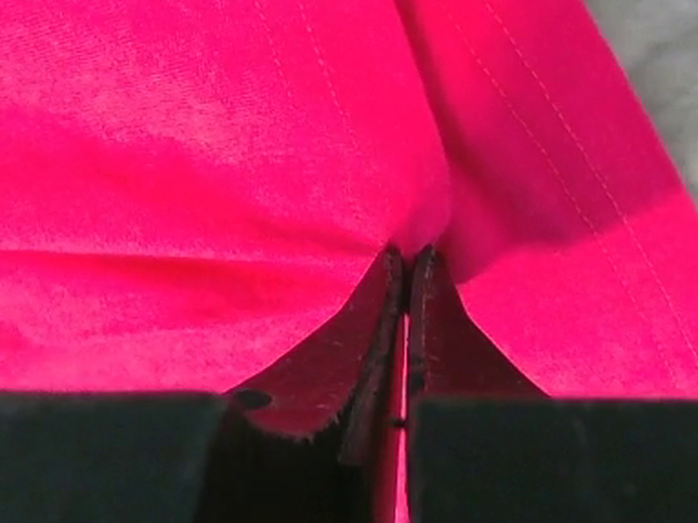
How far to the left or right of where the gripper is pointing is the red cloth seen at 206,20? 34 mm to the left
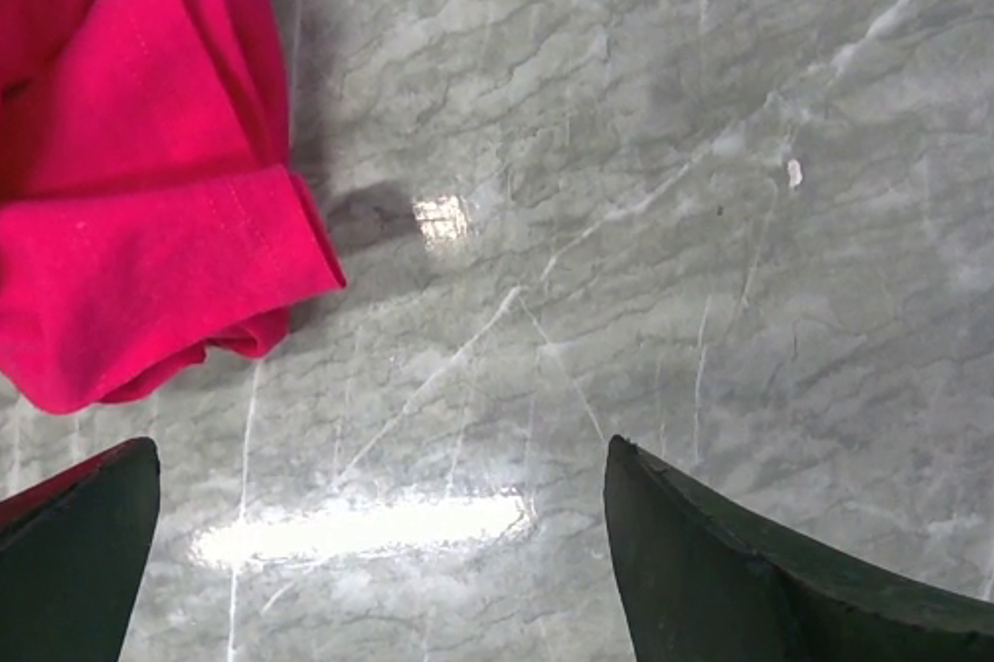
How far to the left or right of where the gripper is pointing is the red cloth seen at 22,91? 108 mm to the left
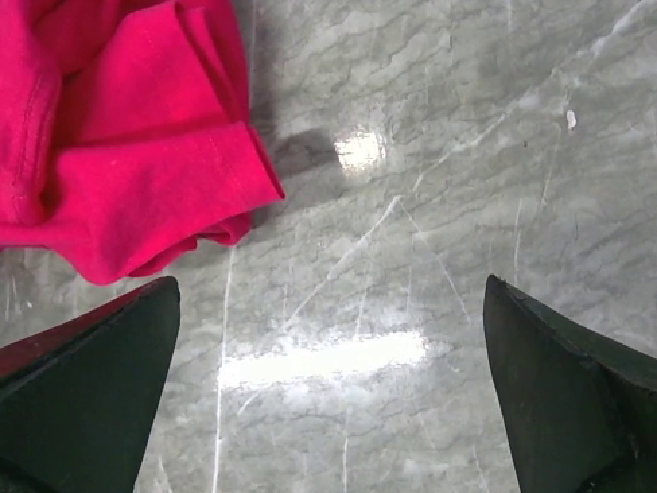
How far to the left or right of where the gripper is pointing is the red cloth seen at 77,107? 118 mm to the left
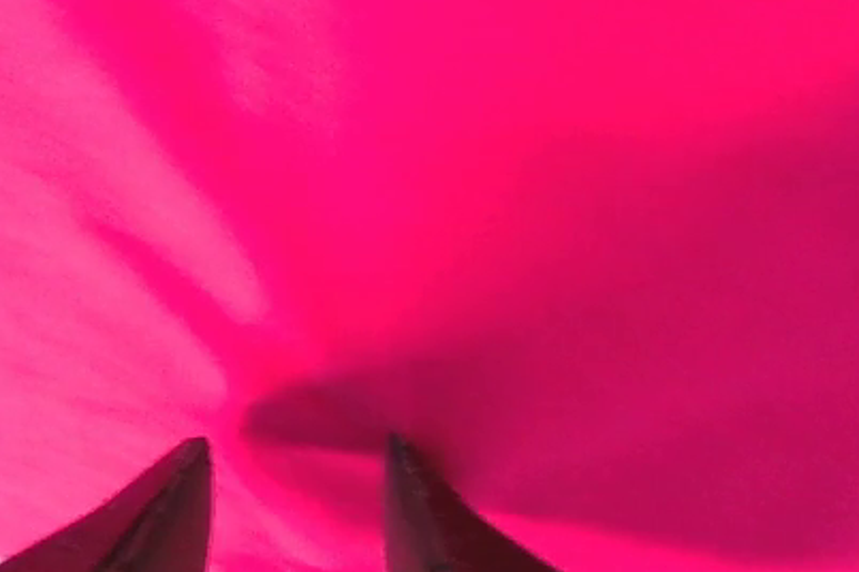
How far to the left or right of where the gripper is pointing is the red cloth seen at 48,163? 42 mm to the left
